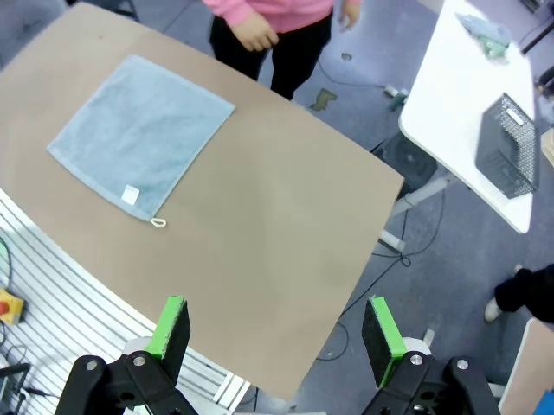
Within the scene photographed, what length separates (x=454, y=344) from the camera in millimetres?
1596

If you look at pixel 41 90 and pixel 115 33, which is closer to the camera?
pixel 41 90

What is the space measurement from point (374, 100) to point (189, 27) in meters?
1.382

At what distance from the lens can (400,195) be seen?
4.697 ft

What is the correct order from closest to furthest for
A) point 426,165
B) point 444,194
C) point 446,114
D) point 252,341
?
point 252,341 → point 446,114 → point 426,165 → point 444,194

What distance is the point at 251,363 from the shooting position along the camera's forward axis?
57.2cm

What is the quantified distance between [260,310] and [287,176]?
29.6 centimetres

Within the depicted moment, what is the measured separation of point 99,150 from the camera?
2.052 ft

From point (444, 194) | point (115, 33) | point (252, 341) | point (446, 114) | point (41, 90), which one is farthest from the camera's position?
point (444, 194)

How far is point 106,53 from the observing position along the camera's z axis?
70.0cm

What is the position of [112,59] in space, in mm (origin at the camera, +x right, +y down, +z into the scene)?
(-452, -426, 699)

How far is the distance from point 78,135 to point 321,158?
23.22 inches

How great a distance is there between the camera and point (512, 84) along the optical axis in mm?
1052

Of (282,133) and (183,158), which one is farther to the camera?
(282,133)

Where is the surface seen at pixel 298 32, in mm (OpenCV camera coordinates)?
(61, -562, 852)

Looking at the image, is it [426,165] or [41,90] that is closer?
[41,90]

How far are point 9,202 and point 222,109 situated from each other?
685 mm

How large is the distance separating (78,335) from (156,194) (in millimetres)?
419

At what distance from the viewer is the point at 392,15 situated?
2309 millimetres

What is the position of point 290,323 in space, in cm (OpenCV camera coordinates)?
(2.5, 22.1, 61.0)

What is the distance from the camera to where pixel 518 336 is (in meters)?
1.717

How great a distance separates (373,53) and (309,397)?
2332mm

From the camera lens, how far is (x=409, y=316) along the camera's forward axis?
5.211 feet
